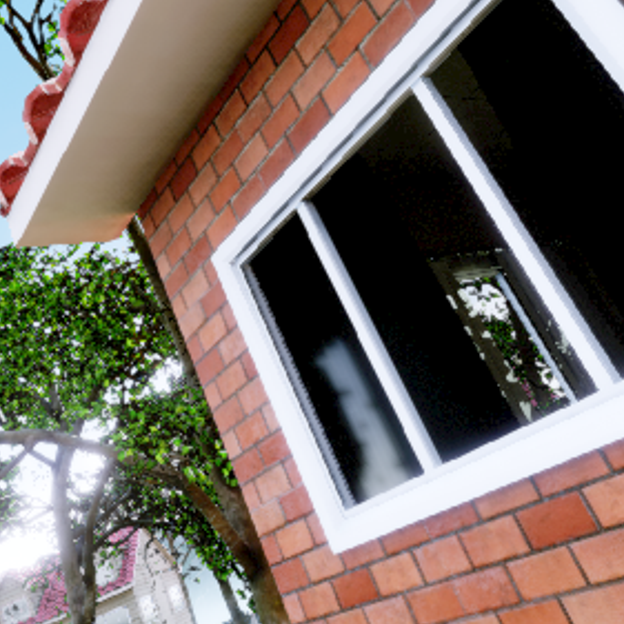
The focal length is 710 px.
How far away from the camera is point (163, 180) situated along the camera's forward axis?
3651 millimetres

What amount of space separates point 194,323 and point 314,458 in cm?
98

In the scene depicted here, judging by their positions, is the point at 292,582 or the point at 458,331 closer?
the point at 458,331

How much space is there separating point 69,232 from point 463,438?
233cm

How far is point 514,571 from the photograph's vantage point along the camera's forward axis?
244 cm

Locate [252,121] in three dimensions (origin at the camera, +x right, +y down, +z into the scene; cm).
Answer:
(-28, -86, 306)

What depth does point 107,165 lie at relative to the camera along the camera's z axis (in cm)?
335

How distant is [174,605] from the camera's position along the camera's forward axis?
144 feet

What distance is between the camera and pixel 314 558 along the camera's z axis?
3.15 metres

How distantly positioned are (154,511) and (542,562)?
1783 cm

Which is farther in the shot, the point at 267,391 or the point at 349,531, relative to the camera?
the point at 267,391

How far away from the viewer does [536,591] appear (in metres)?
2.39

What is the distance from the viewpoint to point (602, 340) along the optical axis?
5759 millimetres

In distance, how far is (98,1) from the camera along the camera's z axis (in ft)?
9.59

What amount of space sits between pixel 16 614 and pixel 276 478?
137ft

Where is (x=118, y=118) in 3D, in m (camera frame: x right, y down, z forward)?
(-0.89, -0.88, 3.06)

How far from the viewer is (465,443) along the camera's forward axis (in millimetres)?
2694

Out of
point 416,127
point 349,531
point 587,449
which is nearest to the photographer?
point 587,449

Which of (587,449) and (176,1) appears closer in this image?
(587,449)

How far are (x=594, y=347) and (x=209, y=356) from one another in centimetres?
191

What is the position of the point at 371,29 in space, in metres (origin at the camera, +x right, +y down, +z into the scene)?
(0.21, -1.03, 2.51)

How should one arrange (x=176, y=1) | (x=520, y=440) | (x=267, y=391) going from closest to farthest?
(x=520, y=440) < (x=176, y=1) < (x=267, y=391)

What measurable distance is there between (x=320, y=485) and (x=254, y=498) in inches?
20.0
